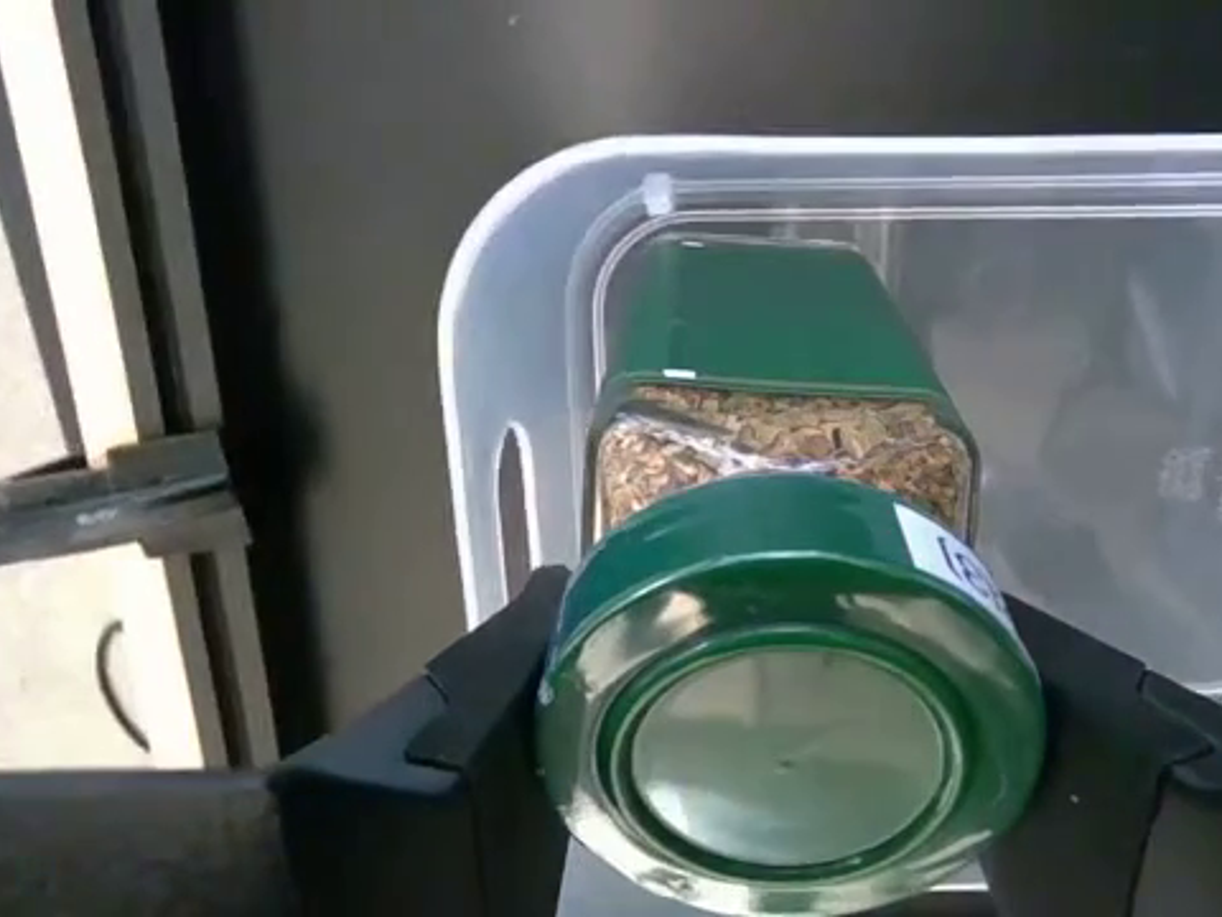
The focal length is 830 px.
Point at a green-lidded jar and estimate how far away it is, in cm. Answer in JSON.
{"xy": [785, 599], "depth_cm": 6.6}
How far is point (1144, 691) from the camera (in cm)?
6.9
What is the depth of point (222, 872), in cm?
3.6
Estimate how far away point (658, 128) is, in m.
0.174
